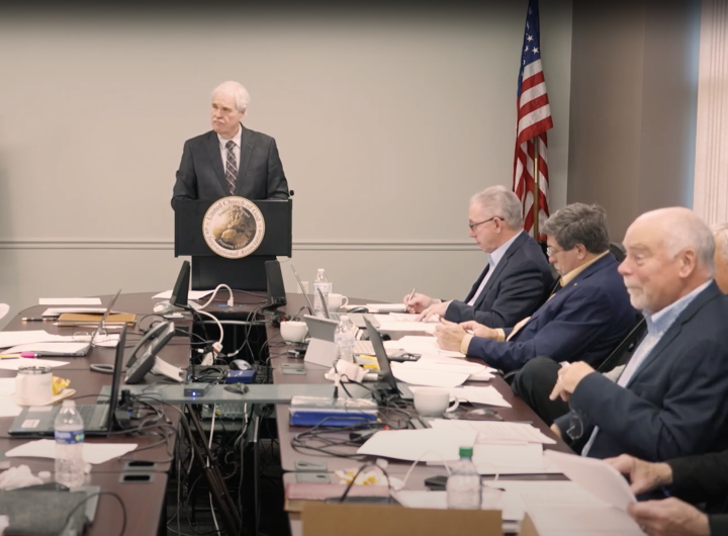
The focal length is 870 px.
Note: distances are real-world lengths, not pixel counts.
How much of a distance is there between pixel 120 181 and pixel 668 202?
413cm

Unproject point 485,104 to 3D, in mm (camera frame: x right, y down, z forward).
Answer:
(993, -1331, 7086)

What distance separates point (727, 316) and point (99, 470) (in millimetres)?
1452

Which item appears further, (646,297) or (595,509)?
(646,297)

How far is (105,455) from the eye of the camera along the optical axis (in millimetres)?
1835

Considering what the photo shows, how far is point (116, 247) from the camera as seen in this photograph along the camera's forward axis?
22.8 feet

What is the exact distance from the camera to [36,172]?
687 centimetres

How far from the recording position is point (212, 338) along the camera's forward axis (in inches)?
156

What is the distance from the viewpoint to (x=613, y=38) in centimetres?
623

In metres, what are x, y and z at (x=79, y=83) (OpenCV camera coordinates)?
(-2.24, -1.45, 6.84)

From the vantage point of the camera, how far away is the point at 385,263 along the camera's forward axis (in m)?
7.12

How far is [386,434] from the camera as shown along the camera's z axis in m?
2.02

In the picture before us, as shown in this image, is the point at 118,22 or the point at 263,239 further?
the point at 118,22

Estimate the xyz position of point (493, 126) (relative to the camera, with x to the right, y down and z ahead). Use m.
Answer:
(1.06, -1.15, 7.11)

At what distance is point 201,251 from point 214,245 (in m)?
0.08

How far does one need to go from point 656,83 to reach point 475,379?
3699mm

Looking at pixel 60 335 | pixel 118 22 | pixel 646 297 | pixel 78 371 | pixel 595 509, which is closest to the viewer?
pixel 595 509

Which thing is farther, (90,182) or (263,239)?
(90,182)

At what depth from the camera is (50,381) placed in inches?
89.4

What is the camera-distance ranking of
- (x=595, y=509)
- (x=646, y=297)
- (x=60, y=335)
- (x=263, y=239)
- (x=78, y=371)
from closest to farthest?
(x=595, y=509) < (x=646, y=297) < (x=78, y=371) < (x=60, y=335) < (x=263, y=239)

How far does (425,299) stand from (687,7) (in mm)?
2922

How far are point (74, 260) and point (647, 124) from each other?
4441 millimetres

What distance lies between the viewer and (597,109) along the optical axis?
21.5 ft
